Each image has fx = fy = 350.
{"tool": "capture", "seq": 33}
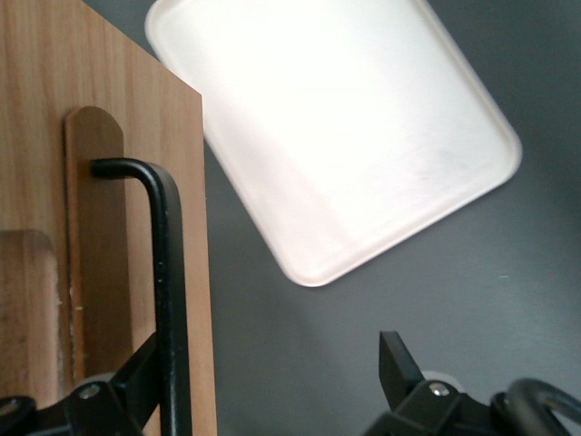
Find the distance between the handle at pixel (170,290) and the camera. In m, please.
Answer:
Measured from the camera, the handle at pixel (170,290) is 0.125 metres away.
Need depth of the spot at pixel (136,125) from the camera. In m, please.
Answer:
The distance from the camera to the spot at pixel (136,125) is 0.177 metres.
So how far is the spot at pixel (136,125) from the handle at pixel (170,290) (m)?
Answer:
From the spot at pixel (136,125) to the handle at pixel (170,290) it is 0.097 metres.
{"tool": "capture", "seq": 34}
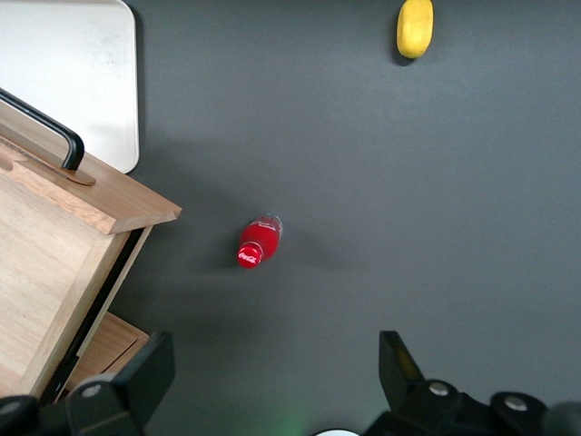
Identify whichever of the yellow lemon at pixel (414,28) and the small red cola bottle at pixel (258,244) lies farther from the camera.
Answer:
Between the yellow lemon at pixel (414,28) and the small red cola bottle at pixel (258,244), the greater distance from the camera belongs to the yellow lemon.
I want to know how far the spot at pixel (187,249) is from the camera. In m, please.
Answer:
The picture puts the spot at pixel (187,249) at a depth of 0.608 metres.
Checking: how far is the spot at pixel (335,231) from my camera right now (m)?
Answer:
The camera sees the spot at pixel (335,231) at a depth of 0.599 metres.
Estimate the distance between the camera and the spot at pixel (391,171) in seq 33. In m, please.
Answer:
Seen from the camera, the spot at pixel (391,171) in seq 33 lies at a depth of 0.385 metres.
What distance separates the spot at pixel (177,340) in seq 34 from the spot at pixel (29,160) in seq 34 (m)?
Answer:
Measured point to point, the spot at pixel (177,340) in seq 34 and the spot at pixel (29,160) in seq 34 are 0.460 metres apart.
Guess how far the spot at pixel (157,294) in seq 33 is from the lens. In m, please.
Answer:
The distance from the camera to the spot at pixel (157,294) in seq 33 is 0.125 metres.
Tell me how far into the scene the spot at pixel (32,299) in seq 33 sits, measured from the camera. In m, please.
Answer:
Seen from the camera, the spot at pixel (32,299) in seq 33 lies at a depth of 0.120 metres.
